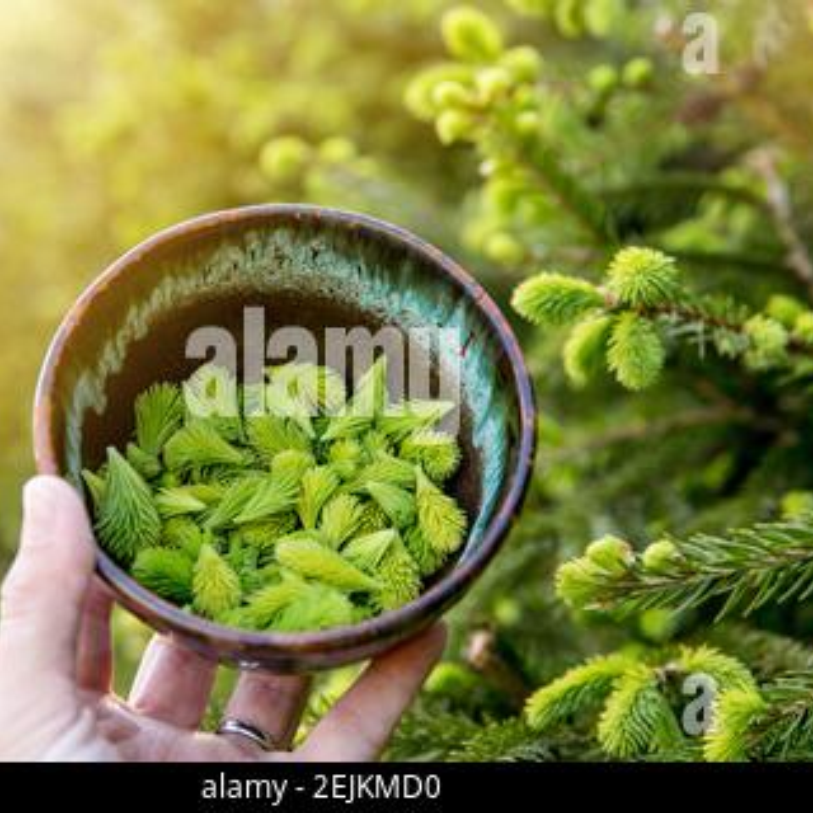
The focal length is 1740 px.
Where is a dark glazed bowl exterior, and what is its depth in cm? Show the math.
Position in the image: (339, 295)
Opposite edges: (69, 311), (532, 463)
Apparent span = √((532 - 69)² + (463 - 311)²) = 487 px
Real span ≈ 12.7 cm
Distance = focal length × real span / apparent span = 1740 × 12.7 / 487 = 45.4 cm
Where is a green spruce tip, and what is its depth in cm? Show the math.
Position in the image: (125, 511)
Opposite edges: (115, 450), (130, 562)
Apparent span = √((130 - 115)² + (562 - 450)²) = 113 px
Real span ≈ 2.9 cm
Distance = focal length × real span / apparent span = 1740 × 2.9 / 113 = 44.7 cm
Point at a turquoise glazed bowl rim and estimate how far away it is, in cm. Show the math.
Position in the image: (334, 636)
Opposite edges: (196, 219), (384, 646)
Apparent span = √((384 - 196)² + (646 - 219)²) = 467 px
Real span ≈ 10.9 cm
Distance = focal length × real span / apparent span = 1740 × 10.9 / 467 = 40.6 cm
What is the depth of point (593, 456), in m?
0.58
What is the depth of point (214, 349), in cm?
47.7
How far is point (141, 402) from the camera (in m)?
0.46
